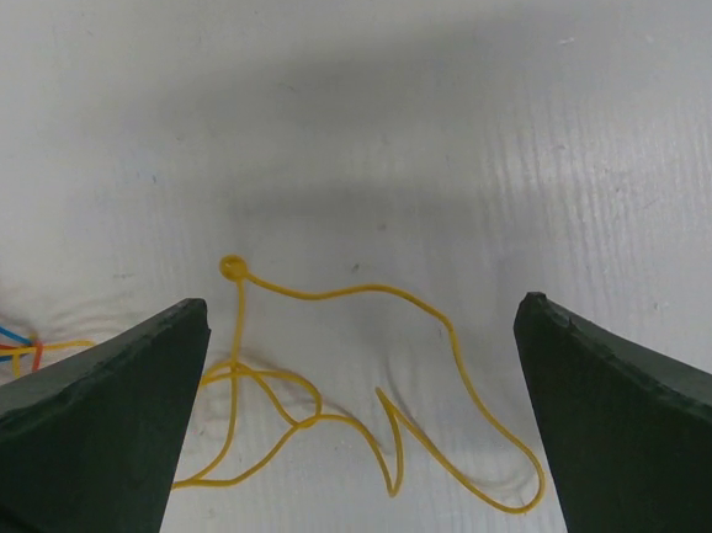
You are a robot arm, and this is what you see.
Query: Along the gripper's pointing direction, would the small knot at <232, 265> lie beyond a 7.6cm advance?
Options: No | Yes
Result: No
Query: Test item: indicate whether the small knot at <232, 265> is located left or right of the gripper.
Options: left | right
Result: left
